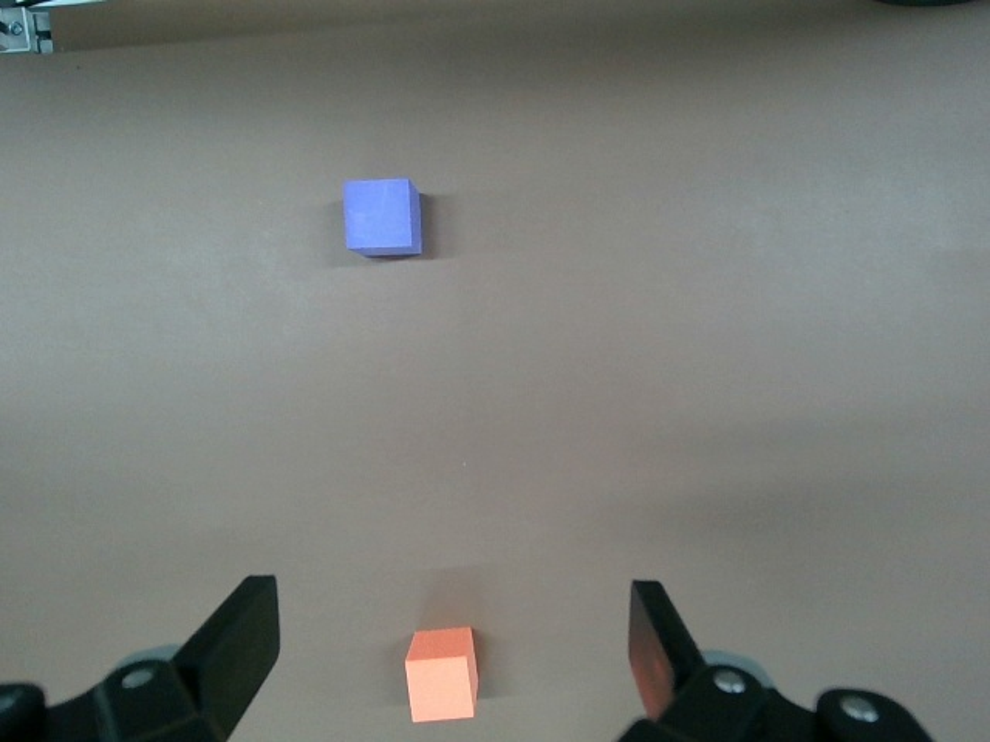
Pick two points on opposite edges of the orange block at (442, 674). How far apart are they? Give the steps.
Actual size ≈ 6.8 cm
Endpoints: (407, 678), (476, 671)
Apparent size = sqrt((476 - 407)^2 + (678 - 671)^2) = 69 px
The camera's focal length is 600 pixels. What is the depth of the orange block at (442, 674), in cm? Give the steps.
Distance = focal length * actual size / apparent size = 600 * 6.8 / 69 = 59.1 cm
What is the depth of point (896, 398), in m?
0.59
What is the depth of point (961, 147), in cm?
57.2
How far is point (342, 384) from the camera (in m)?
0.60
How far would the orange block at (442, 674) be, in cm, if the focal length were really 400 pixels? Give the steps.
Distance = focal length * actual size / apparent size = 400 * 6.8 / 69 = 39.4 cm
